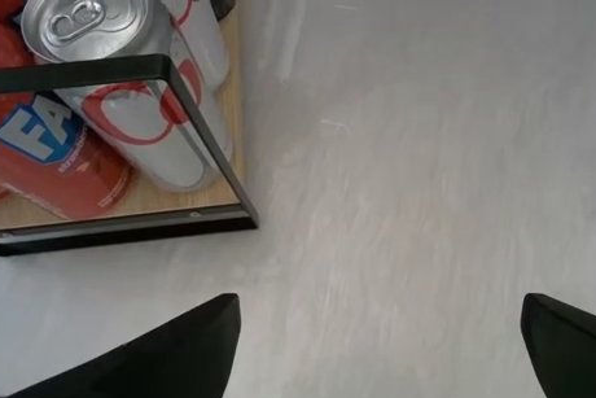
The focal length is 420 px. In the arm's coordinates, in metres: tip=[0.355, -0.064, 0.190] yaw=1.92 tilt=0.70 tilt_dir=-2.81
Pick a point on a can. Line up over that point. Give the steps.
Can: pixel (13, 135)
Going straight down, the gripper lands at: (351, 363)
Offset right in the picture ≈ -0.157 m
Offset up in the picture ≈ 0.090 m
Picture right, in the arm's axes = (cos(yaw), sin(yaw)) = (cos(1.92), sin(1.92)) = (-0.342, 0.940)
Picture up, in the arm's axes = (-sin(yaw), cos(yaw)) = (-0.940, -0.342)
Move = offset right × picture right + offset up × picture up = -0.157 × (-0.342, 0.940) + 0.090 × (-0.940, -0.342) = (-0.031, -0.178) m
Goal = tip + move = (0.355, -0.064) + (-0.031, -0.178) = (0.324, -0.242) m
Length of the move = √((-0.031)² + (-0.178)²) = 0.181 m
Lined up before moving (within 0.02 m)? 0.181 ≥ 0.02, so no
